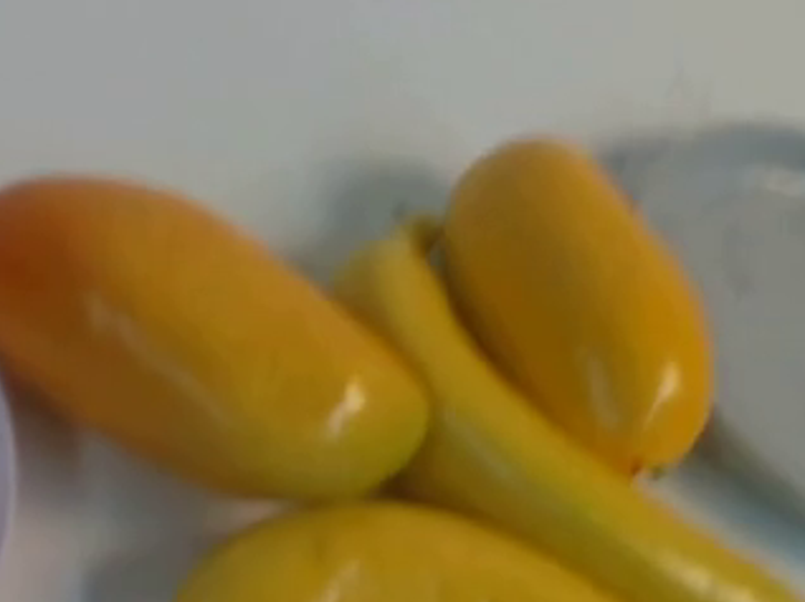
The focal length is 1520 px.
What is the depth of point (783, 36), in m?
0.599
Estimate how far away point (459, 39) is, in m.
0.523
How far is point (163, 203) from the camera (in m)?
0.366
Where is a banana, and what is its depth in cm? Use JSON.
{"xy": [497, 464], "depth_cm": 38.1}
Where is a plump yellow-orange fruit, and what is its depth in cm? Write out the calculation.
Pixel: (125, 302)
Opposite edges: (124, 442), (249, 239)
Span in pixels = sqrt((249 - 124)**2 + (442 - 239)**2) = 238 px
True span ~ 5.8 cm
Distance = focal length * true span / span in pixels = 1520 * 5.8 / 238 = 37.0 cm
